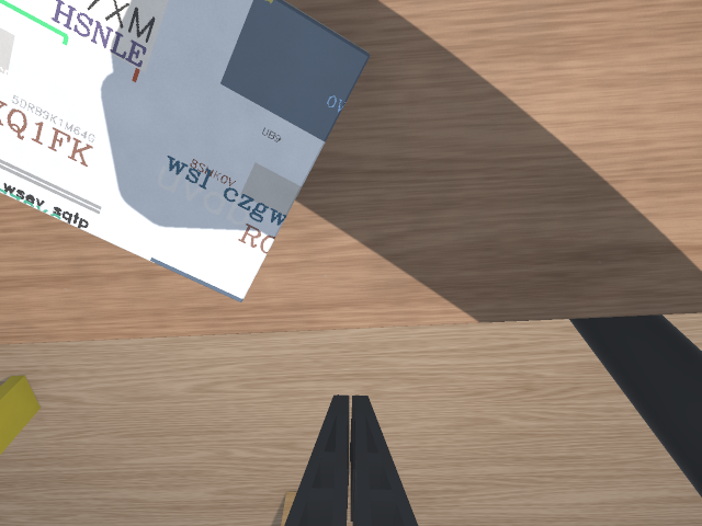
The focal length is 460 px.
**Question:** Q: lateral offset of the box located at (x=169, y=122) from the end effector's fingertips. (Unit: cm) Number only. Count right as positive.
**Answer:** -8.4

**Question:** Verify: TCP axis passes within 3cm of the spot at pixel (x=399, y=292). Return a boolean.
**Answer:** False

**Question:** Find the left/right offset of the spot at pixel (x=487, y=88) relative to the tips of the gripper. (Unit: cm) Number only. Positive means right.
**Answer:** 7.9

